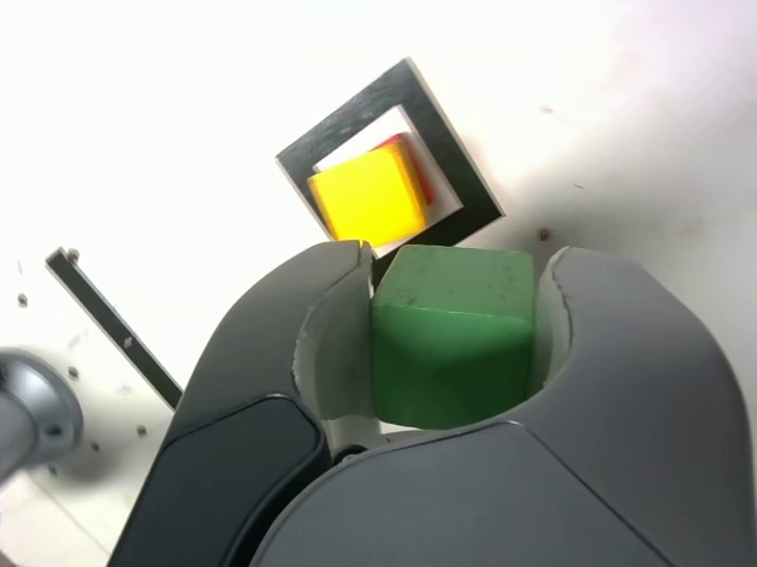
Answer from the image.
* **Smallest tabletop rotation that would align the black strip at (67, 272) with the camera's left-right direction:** 55 deg
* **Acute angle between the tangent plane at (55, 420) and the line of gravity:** 61 deg
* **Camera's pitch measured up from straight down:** 20 deg
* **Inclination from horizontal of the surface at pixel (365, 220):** 2 deg
